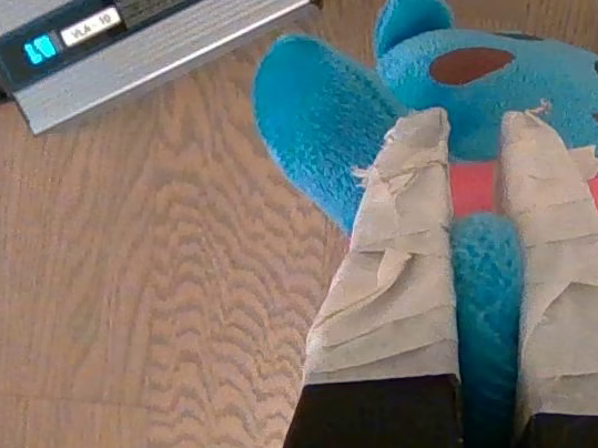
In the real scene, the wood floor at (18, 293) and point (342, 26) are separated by 33.4 cm, point to point.
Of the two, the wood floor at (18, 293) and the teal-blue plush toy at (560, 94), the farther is the wood floor.
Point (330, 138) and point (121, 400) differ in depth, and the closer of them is point (330, 138).
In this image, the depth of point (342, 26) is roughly 52.2 cm.
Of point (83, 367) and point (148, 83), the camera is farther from point (83, 367).
